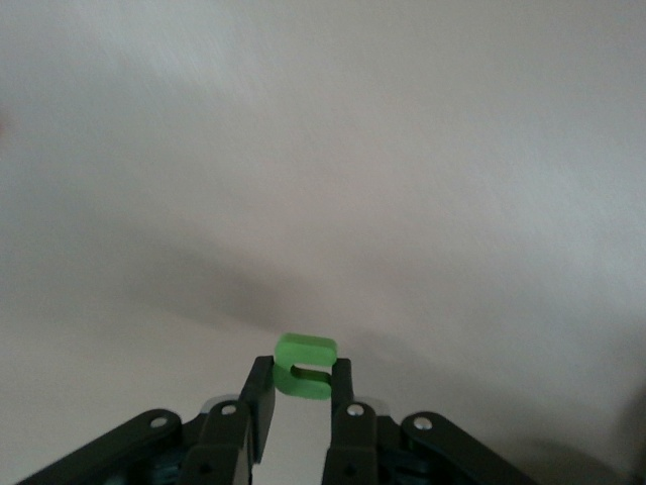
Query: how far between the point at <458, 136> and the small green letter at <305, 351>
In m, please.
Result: 0.13 m.
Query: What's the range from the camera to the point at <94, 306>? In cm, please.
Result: 22 cm.
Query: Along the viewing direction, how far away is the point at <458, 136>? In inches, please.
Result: 8 in.
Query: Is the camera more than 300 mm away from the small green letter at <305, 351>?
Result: No.
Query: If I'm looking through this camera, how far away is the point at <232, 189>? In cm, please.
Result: 20 cm.
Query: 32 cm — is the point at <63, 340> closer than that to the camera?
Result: Yes.
